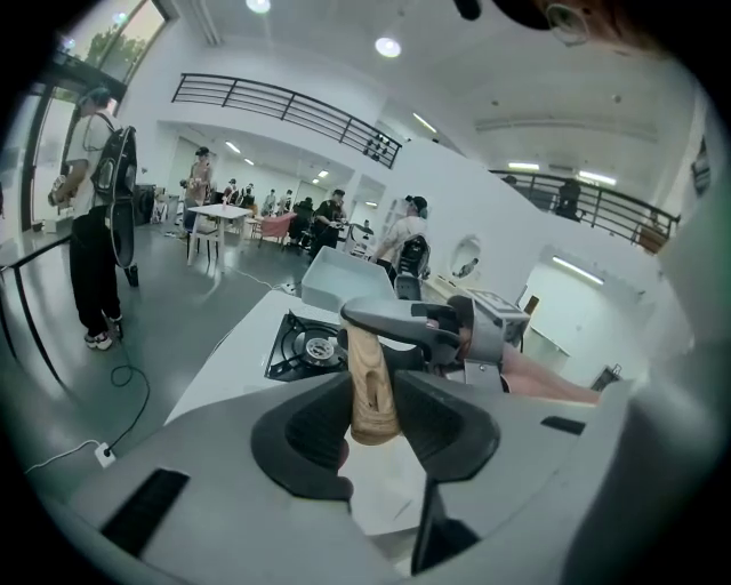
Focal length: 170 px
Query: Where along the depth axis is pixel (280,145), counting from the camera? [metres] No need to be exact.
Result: approximately 3.14 m
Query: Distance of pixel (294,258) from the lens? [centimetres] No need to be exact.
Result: approximately 338 cm
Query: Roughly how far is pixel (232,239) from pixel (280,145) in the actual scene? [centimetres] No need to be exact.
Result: approximately 252 cm
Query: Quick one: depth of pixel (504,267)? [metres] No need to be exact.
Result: approximately 1.77 m
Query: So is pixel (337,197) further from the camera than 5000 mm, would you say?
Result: nope
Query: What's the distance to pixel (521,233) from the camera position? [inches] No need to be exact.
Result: approximately 63 in
